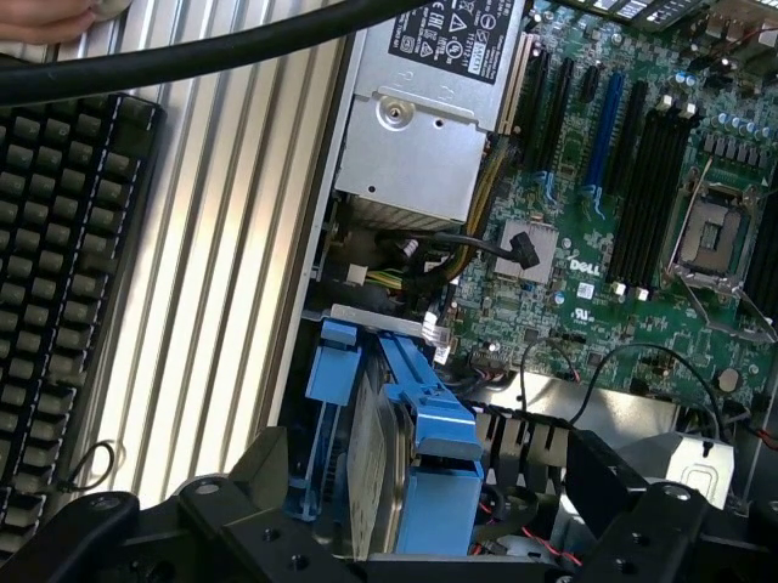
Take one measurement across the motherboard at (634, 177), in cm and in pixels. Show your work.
Actual span ≈ 25.9 cm
Edge pixels: (609, 350), (656, 34)
Span in pixels = √((656 − 609)² + (350 − 34)²) = 319 px
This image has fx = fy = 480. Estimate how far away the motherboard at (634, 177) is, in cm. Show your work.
Distance = focal length × actual span ÷ span in pixels = 480 × 25.9 ÷ 319 = 39.0 cm
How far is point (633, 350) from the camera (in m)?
0.400
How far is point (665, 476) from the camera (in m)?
0.320
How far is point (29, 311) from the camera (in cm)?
32.7
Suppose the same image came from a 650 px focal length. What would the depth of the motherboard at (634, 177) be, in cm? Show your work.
Distance = focal length × actual span ÷ span in pixels = 650 × 25.9 ÷ 319 = 52.8 cm
